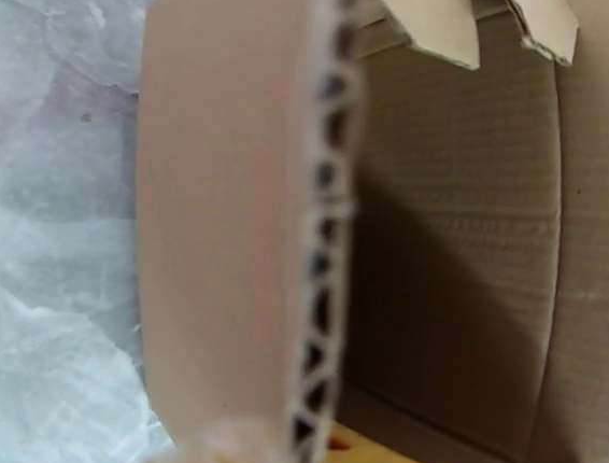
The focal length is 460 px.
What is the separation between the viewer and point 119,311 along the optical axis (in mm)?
252

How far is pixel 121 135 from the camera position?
0.266 meters

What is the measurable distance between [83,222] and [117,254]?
0.029m

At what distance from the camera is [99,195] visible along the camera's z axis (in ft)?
0.839

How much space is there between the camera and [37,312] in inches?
9.00

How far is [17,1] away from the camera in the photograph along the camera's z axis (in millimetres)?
238

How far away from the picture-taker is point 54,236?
0.240m

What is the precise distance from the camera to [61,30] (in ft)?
0.829

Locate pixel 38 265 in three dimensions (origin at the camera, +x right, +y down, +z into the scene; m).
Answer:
(-0.157, 0.022, 0.233)

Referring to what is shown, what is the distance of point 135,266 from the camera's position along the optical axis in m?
0.260

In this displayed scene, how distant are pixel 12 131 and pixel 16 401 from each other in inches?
6.51

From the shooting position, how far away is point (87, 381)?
236mm

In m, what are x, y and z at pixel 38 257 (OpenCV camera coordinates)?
(-0.157, 0.017, 0.233)

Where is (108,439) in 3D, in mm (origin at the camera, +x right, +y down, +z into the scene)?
(-119, 129, 235)
